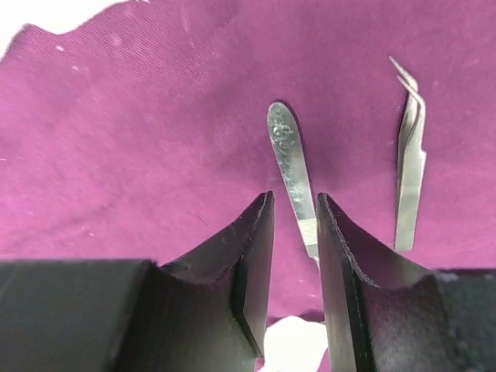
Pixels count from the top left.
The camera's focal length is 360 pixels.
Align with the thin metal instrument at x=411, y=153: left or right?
right

